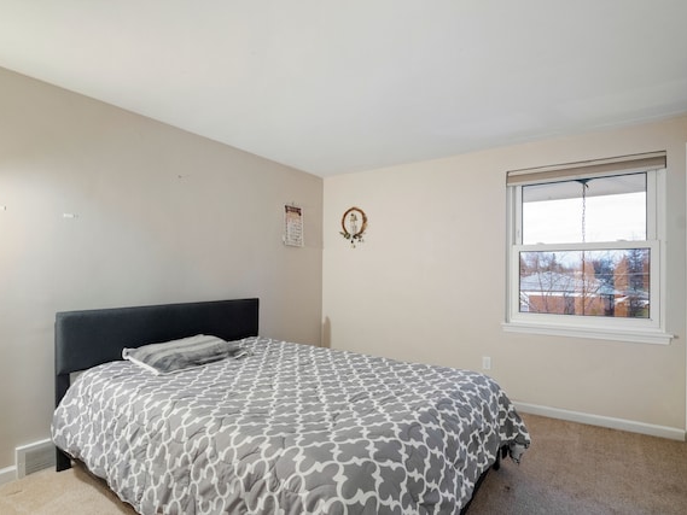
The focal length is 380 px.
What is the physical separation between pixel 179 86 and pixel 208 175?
0.95 m

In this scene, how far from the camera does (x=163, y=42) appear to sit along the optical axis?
1.83m

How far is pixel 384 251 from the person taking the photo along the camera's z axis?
3967mm

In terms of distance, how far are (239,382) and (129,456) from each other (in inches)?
23.0

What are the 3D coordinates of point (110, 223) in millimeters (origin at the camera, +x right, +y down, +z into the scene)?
(-1584, -229, 2523)

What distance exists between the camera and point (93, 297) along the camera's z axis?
242 centimetres

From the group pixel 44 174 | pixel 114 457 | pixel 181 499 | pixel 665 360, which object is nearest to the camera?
pixel 181 499

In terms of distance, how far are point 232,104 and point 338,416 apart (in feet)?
6.77

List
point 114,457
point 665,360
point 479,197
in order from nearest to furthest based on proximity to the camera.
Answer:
point 114,457 < point 665,360 < point 479,197

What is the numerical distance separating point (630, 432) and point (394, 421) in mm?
2436

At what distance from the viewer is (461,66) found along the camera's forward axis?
80.7 inches

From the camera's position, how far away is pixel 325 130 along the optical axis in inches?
118

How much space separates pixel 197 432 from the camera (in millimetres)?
1518

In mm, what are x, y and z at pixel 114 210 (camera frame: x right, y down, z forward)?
(-1573, -322, 2544)

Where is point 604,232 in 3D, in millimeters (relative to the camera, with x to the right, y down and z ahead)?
(2085, -202, 3068)

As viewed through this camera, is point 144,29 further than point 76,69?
No

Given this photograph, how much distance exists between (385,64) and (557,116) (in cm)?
145

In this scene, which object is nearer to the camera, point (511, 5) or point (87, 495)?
point (511, 5)

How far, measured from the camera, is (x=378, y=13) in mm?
1623

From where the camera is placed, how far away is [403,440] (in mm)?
1395

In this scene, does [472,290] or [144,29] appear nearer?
[144,29]

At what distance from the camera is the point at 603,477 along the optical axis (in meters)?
2.23

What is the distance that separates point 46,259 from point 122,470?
134 centimetres
